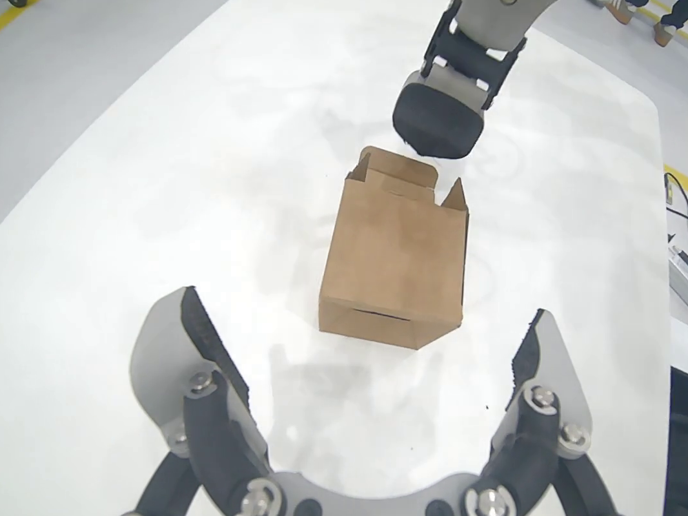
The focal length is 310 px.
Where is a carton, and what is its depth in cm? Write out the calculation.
Position in the image: (396, 261)
Edge pixels: (332, 236), (465, 262)
Size in pixels = √((465 − 332)² + (262 − 236)²) = 136 px
Real size ≈ 8.0 cm
Depth = focal length × real size ÷ size in pixels = 310 × 8.0 ÷ 136 = 18.2 cm
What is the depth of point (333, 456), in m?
0.21
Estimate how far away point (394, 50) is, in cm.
35.9
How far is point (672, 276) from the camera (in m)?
1.14
